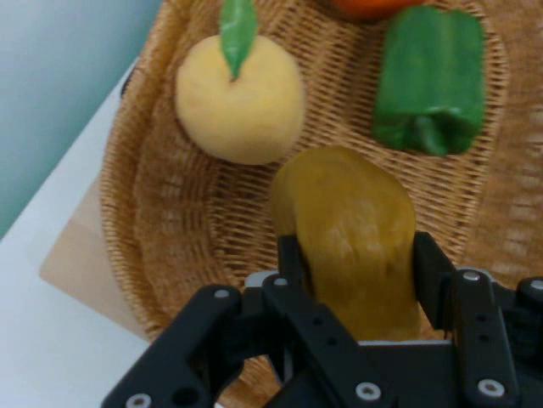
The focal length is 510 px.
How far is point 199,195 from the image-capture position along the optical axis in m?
0.343

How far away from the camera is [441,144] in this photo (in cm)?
31.6

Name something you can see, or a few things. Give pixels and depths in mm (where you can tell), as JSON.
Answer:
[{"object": "brownish-yellow fruit", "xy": [353, 234], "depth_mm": 178}, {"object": "orange persimmon", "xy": [369, 6]}]

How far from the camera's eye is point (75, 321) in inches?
13.35

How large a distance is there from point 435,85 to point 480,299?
0.191 m

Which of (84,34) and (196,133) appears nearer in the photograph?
(196,133)

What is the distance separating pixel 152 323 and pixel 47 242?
5.01 inches

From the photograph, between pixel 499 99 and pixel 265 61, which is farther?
pixel 499 99

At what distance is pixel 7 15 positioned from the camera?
37.6cm

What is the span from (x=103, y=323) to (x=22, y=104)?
0.171 metres

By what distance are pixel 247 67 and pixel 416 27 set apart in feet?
0.337

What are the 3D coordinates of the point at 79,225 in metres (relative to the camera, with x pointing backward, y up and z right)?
(-0.353, -0.015, -0.132)

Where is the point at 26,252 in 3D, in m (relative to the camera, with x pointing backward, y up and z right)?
(-0.353, -0.034, -0.167)

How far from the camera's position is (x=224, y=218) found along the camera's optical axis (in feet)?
1.129

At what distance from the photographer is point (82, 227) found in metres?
0.352

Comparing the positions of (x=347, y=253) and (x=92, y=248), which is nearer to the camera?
(x=347, y=253)

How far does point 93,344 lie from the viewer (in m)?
0.335

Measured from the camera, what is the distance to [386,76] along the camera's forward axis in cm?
30.0
